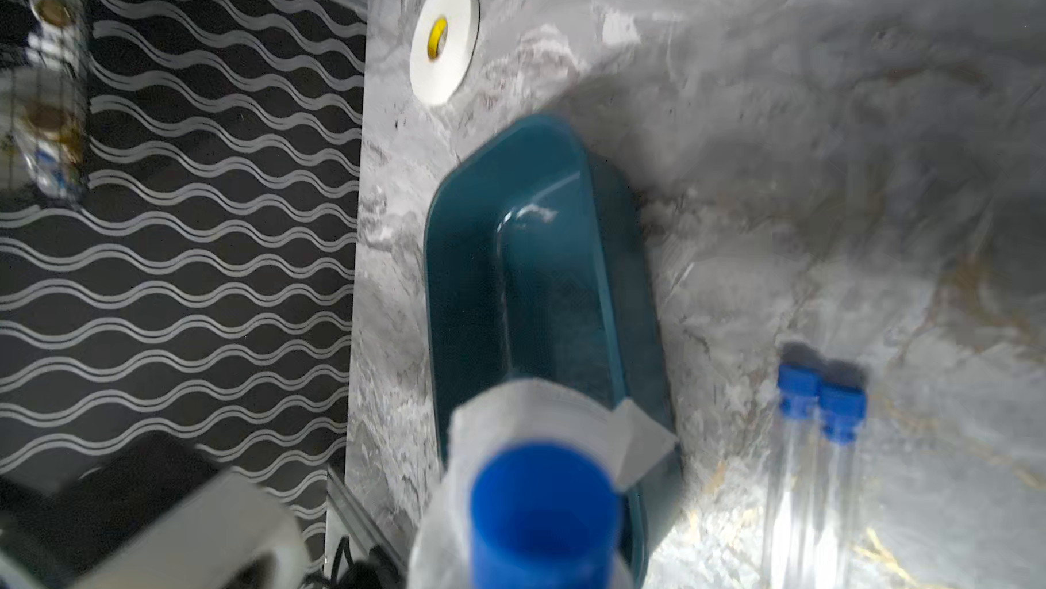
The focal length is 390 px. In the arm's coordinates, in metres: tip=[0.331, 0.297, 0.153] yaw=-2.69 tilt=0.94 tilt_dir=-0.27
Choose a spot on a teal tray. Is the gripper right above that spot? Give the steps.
Teal tray: pixel (444, 274)
Going straight down, the gripper lands at: (739, 409)
Gap right in the image ≈ -0.189 m
Gap up in the image ≈ 0.072 m
Image right, in the arm's axes = (cos(yaw), sin(yaw)) = (cos(-2.69), sin(-2.69)) = (-0.900, -0.436)
Image up, in the arm's axes = (-sin(yaw), cos(yaw)) = (0.436, -0.900)
Move = gap right × image right + gap up × image up = -0.189 × (-0.900, -0.436) + 0.072 × (0.436, -0.900) = (0.201, 0.018) m
Target = tip + move = (0.331, 0.297) + (0.201, 0.018) = (0.532, 0.315) m
Length of the move = √(0.201² + 0.018²) = 0.202 m
Lined up (within 0.02 m)? 0.202 ≥ 0.02, so no
